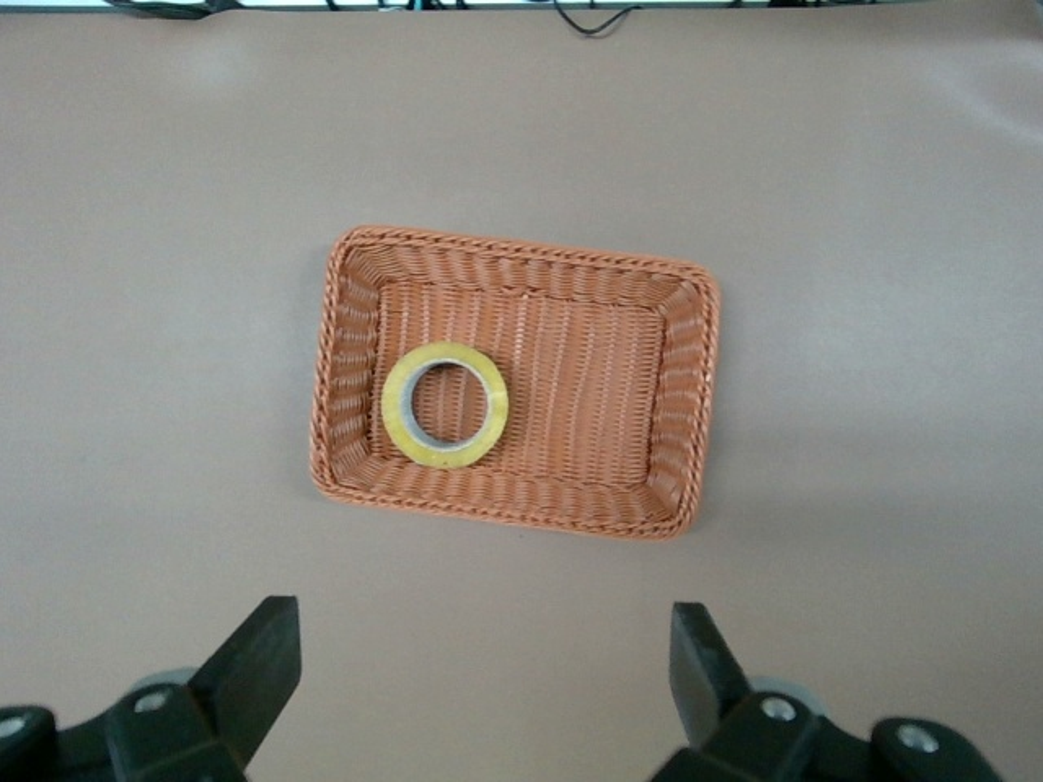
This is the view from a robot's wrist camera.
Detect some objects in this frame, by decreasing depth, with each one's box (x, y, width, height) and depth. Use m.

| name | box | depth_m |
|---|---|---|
| brown wicker basket | [311, 226, 408, 313] | 0.609 |
| yellow tape roll | [381, 342, 127, 127] | 0.570 |

